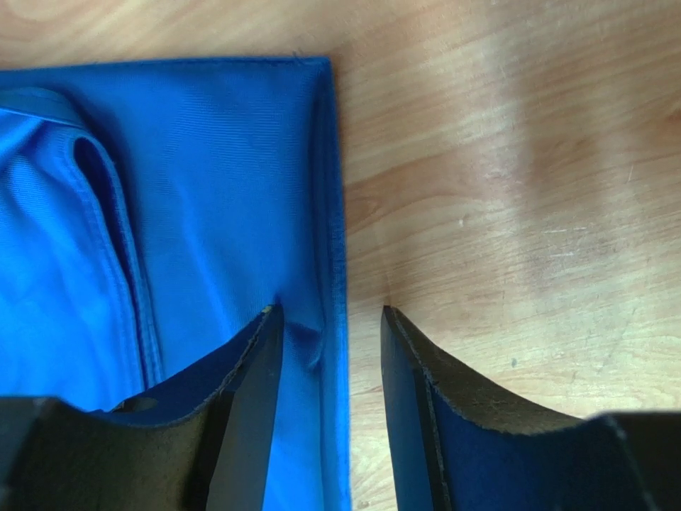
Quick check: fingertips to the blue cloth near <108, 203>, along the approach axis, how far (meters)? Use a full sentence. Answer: Along the gripper's pointing direction, the blue cloth near <108, 203> lies ahead of the fingertips by 0.026 m.
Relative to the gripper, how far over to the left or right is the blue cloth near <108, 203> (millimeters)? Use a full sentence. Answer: To line the gripper up with the blue cloth near <108, 203>, it needs to move 71 mm to the left.
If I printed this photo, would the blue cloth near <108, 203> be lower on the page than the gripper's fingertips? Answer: No.
